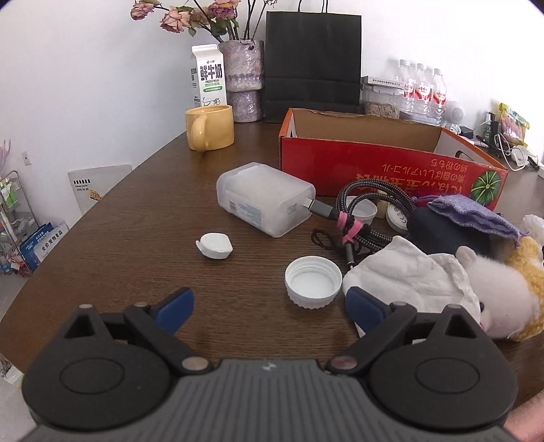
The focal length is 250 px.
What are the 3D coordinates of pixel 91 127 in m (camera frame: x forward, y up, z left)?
(0.791, 0.407, 0.736)

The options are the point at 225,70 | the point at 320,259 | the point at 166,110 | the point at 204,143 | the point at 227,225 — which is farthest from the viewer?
the point at 166,110

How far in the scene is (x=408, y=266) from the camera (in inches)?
5.80

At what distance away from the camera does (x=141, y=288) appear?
0.186 m

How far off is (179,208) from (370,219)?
0.213 metres

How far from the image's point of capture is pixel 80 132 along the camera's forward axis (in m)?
0.803

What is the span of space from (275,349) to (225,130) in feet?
1.358

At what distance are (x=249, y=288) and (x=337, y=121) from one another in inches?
15.08

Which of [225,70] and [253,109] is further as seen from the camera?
[253,109]

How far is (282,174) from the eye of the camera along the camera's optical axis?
25.5cm

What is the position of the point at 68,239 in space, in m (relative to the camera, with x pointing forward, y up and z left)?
(0.240, -0.016, 0.250)

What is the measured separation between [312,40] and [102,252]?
2.136 ft

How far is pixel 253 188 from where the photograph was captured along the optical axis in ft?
0.767

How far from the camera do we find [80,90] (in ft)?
2.281

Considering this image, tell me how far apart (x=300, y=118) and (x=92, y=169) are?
953 millimetres

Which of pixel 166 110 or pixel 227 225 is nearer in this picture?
pixel 227 225

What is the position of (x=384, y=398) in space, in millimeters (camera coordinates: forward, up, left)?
(43, -38, -25)

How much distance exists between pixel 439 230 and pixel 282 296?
0.134 meters

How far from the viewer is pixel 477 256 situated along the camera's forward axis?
131mm

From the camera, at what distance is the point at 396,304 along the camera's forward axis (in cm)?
9.6

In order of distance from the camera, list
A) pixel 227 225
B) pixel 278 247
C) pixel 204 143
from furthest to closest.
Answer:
pixel 204 143, pixel 227 225, pixel 278 247

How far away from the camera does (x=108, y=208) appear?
0.297 meters

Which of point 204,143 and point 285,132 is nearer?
point 285,132
